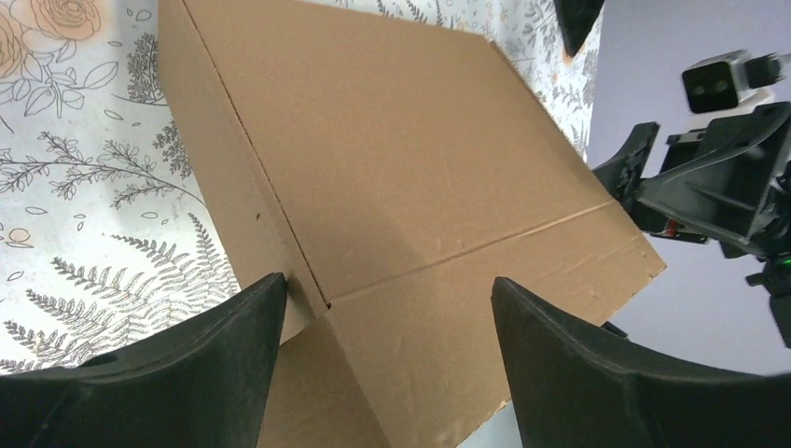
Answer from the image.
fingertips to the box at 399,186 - 0.051 metres.
